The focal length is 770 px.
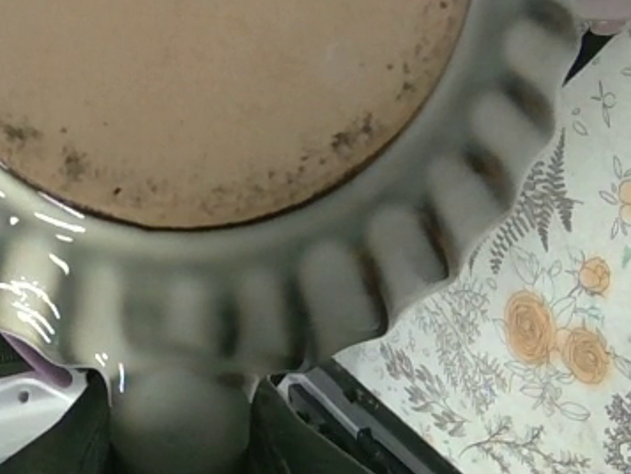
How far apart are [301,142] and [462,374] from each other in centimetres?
40.8

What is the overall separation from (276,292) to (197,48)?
3.3cm

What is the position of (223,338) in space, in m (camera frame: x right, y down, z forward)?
(-0.013, 0.014, 0.103)

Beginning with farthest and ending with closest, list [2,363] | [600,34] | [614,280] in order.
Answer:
1. [614,280]
2. [600,34]
3. [2,363]

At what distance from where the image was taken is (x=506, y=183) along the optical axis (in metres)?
0.108

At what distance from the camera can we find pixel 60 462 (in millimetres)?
98

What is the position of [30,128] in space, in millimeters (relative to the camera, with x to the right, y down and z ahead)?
(-37, -14, 95)

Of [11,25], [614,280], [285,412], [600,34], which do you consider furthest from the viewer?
[614,280]

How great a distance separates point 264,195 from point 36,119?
0.102 ft

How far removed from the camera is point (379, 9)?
99 mm

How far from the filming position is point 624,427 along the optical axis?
1.210 feet

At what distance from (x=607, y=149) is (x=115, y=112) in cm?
31.2

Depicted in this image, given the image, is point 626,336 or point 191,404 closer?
point 191,404

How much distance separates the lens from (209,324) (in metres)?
0.102

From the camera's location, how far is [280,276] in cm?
10.2

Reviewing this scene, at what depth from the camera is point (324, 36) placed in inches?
3.86

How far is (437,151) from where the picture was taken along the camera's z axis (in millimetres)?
104

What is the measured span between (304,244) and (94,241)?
2.8 cm

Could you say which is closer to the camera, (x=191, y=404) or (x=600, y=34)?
(x=191, y=404)

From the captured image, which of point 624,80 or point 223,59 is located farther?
point 624,80

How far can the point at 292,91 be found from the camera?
98mm

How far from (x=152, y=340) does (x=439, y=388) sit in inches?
16.85

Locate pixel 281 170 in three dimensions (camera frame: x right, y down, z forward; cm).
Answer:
(-0.5, -0.8, 9.9)
